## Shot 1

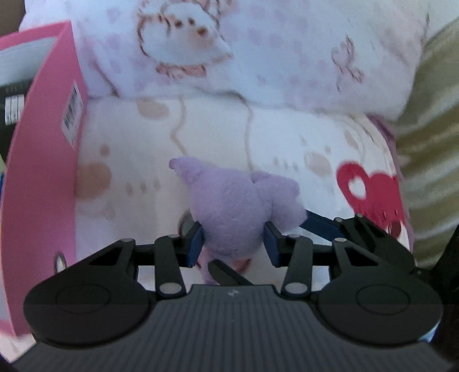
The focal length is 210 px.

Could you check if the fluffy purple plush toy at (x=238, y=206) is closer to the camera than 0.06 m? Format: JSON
{"value": false}
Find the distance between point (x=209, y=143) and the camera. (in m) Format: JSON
{"value_m": 0.218}
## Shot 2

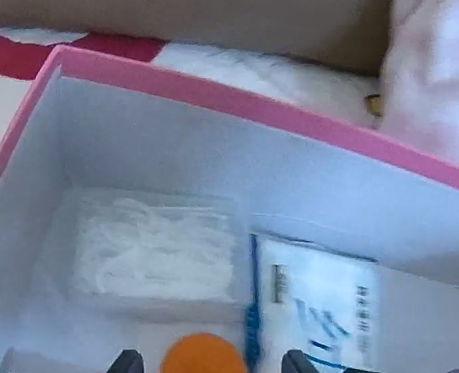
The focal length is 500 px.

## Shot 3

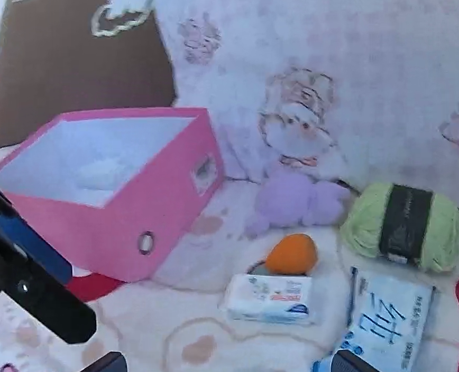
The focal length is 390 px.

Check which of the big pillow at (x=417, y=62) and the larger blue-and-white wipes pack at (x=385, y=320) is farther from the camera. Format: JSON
{"value": "big pillow"}
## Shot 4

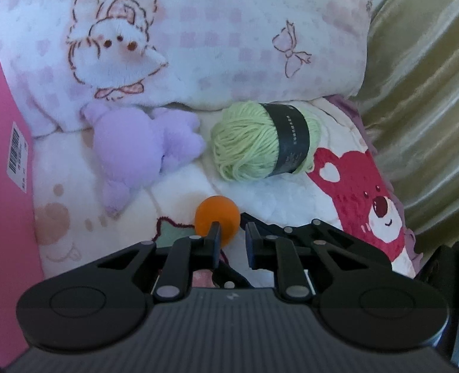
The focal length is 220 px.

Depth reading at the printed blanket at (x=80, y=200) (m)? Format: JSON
{"value_m": 0.164}
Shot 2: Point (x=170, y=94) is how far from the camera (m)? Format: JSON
{"value_m": 0.206}
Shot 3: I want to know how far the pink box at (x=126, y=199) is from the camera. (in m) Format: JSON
{"value_m": 0.370}
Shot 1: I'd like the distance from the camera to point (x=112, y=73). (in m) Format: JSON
{"value_m": 0.168}
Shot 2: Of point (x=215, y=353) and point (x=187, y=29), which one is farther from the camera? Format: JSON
{"value": "point (x=187, y=29)"}
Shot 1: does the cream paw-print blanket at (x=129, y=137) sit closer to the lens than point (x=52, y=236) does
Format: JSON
{"value": false}
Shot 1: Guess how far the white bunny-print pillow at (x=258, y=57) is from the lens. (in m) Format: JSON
{"value_m": 0.206}
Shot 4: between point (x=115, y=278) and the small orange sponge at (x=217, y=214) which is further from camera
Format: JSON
{"value": "small orange sponge at (x=217, y=214)"}
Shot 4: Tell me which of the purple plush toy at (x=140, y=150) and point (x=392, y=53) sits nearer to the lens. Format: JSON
{"value": "purple plush toy at (x=140, y=150)"}
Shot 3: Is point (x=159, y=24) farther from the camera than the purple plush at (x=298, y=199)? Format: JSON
{"value": true}
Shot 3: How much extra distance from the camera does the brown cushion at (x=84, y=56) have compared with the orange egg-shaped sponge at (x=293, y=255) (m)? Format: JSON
{"value_m": 0.332}
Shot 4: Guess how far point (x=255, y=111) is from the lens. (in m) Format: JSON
{"value_m": 0.192}
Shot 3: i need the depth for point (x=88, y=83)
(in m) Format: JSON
{"value_m": 0.714}
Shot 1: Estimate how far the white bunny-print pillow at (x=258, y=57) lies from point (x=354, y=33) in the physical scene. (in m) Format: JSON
{"value_m": 0.143}
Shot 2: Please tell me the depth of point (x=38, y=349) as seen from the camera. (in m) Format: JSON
{"value_m": 0.222}
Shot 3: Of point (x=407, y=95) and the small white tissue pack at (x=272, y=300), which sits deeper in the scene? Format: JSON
{"value": "point (x=407, y=95)"}
